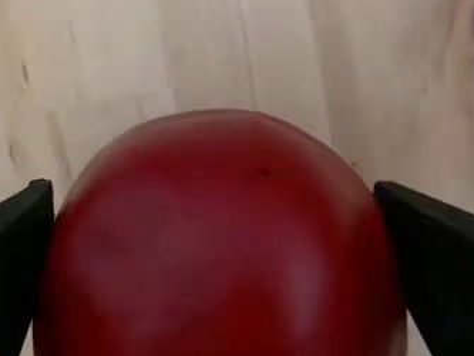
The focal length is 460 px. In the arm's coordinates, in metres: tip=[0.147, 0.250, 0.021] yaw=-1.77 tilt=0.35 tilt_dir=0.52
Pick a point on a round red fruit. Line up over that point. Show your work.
Round red fruit: at (215, 245)
Where the gripper would land: (221, 197)
Error right in the image ≈ 0.004 m
Error up in the image ≈ 0.002 m
Image right, in the arm's axes = (cos(yaw), sin(yaw)) = (cos(-1.77), sin(-1.77)) = (-0.198, -0.980)
Image up, in the arm's axes = (-sin(yaw), cos(yaw)) = (0.980, -0.198)
Move = error right × image right + error up × image up = 0.004 × (-0.198, -0.980) + 0.002 × (0.980, -0.198) = (0.001, -0.004) m
Goal = tip + move = (0.147, 0.250) + (0.001, -0.004) = (0.148, 0.246) m
Distance to move = √(0.001² + (-0.004)²) = 0.004 m
Lined up before the move (within 0.02 m)? 0.004 < 0.02, so yes
